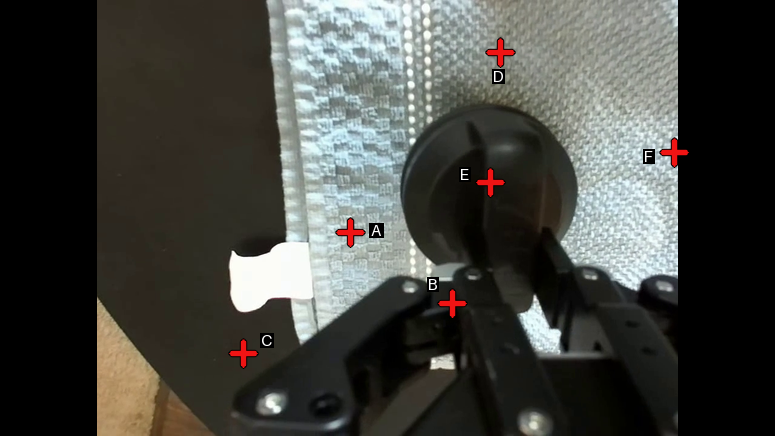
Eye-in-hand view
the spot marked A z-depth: 23.7 cm.
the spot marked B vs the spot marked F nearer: The spot marked B.
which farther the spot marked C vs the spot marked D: The spot marked C.
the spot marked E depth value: 15.0 cm.
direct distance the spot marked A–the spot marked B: 12.1 cm.
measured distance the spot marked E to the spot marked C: 19.4 cm.
